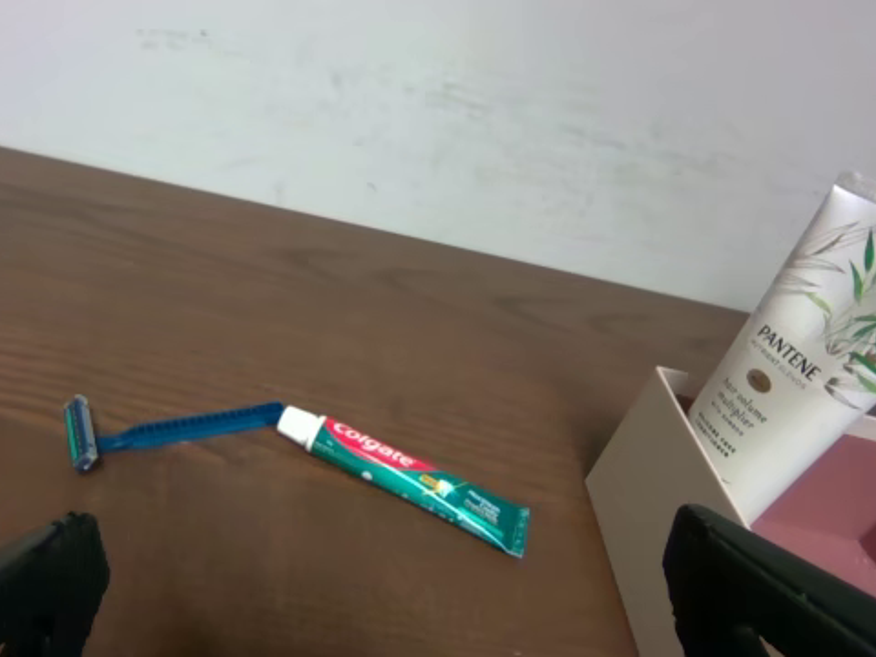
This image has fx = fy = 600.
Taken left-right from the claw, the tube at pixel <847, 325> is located 19.0 centimeters right.
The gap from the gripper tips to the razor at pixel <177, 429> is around 25.2 centimeters.
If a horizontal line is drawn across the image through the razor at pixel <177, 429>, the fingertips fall below it.
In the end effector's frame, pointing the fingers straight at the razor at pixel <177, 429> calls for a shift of 10.6 centimeters left and 11.9 centimeters down.
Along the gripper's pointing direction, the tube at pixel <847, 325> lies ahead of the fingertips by 14.0 centimeters.
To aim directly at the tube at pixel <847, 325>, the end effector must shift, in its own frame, down.
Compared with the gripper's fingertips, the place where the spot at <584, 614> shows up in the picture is lower.
